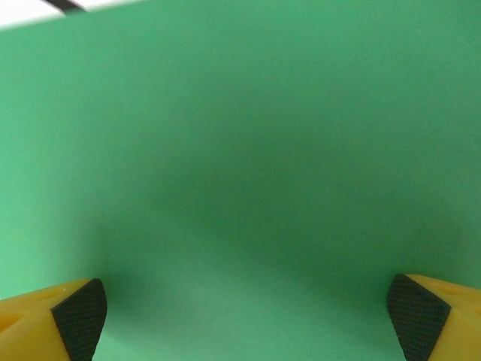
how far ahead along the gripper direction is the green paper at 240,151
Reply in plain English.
The green paper at 240,151 is 1.6 cm ahead.

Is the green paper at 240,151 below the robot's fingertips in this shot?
No.

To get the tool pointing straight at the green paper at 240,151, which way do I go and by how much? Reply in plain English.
Adjust 0.2 cm to the left and 4.1 cm up.

